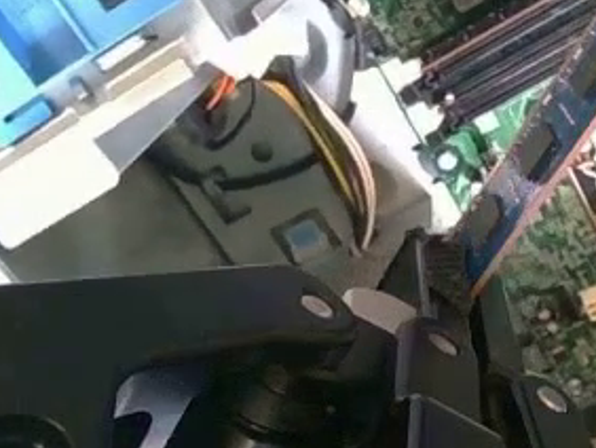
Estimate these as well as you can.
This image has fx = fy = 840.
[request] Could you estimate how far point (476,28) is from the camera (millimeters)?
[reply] 318 mm.
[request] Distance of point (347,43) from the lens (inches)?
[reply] 14 in.
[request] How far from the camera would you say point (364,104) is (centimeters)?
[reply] 36 cm.
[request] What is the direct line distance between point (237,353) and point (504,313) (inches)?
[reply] 2 in.
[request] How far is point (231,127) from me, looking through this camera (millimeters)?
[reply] 381 mm.
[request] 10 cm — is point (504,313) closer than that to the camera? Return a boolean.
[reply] False
